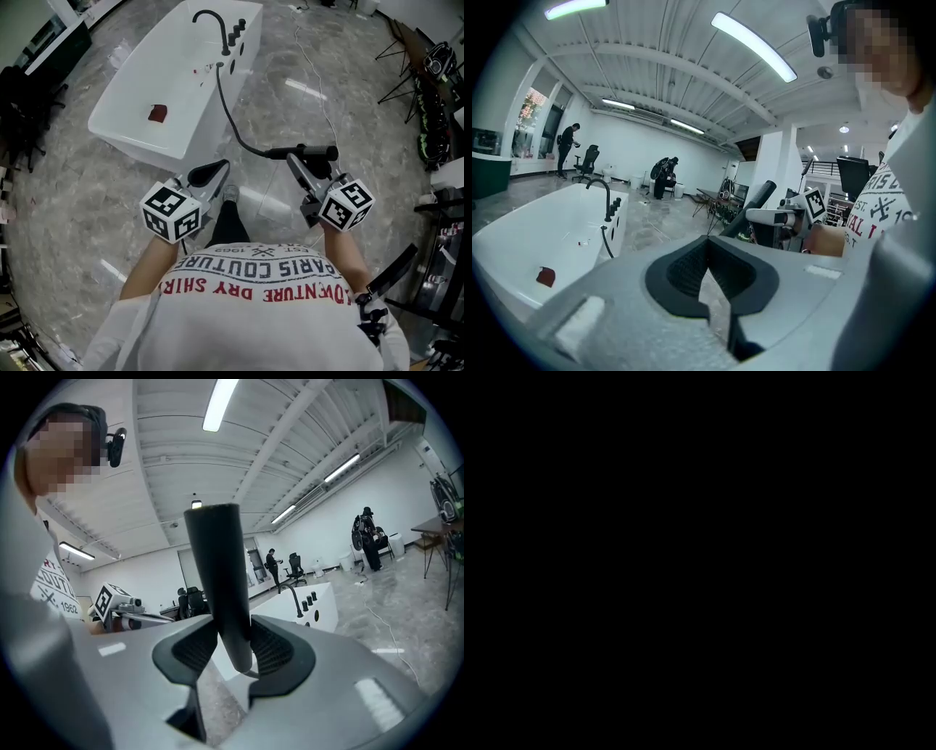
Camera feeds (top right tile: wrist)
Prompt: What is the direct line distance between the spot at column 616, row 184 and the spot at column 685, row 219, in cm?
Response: 297.3 centimetres

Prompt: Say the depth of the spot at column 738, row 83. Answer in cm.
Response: 154.9 centimetres

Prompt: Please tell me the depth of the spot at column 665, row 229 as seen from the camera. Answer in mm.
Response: 1749 millimetres

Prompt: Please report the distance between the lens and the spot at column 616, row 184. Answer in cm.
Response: 331.1 centimetres

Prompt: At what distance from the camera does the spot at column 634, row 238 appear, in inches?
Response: 49.6 inches

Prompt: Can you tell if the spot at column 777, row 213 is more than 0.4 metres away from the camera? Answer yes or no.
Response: no

